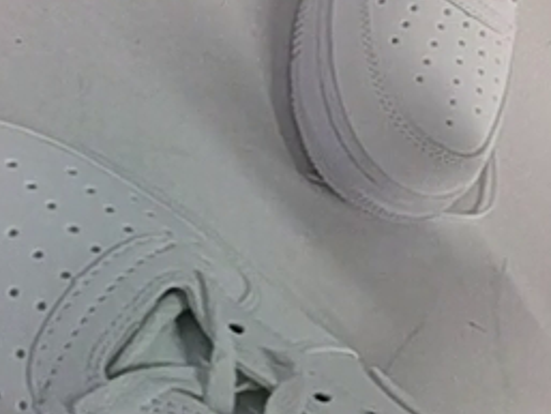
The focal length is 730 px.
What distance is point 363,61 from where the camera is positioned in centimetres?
25.5

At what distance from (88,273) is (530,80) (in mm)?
294

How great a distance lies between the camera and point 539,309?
12.89 inches

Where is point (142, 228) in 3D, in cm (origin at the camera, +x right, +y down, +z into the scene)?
(-3.2, 0.5, 17.5)

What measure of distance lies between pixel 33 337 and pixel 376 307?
15.7cm

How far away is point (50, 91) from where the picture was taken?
0.783 ft

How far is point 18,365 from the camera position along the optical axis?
14.9cm

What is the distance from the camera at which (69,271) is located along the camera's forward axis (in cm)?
15.9

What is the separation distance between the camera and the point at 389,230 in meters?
0.293

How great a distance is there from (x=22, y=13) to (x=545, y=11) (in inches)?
11.92

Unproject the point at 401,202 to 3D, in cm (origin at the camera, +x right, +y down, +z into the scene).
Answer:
(4.7, -0.2, 27.1)

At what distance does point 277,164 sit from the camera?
0.276 m

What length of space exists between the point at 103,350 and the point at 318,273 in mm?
130

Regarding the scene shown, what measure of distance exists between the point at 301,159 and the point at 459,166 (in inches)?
2.40

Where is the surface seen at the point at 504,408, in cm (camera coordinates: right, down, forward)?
(10.1, 8.5, 29.8)

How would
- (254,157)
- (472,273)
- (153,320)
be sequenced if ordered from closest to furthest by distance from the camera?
(153,320) → (254,157) → (472,273)

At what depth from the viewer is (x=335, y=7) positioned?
27.1cm

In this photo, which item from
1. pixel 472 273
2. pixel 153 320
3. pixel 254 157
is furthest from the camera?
pixel 472 273

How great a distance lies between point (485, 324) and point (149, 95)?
0.170 meters

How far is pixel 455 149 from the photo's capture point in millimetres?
255

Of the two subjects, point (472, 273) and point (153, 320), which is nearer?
point (153, 320)

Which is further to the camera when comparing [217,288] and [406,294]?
[406,294]

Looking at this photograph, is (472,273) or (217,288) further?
(472,273)
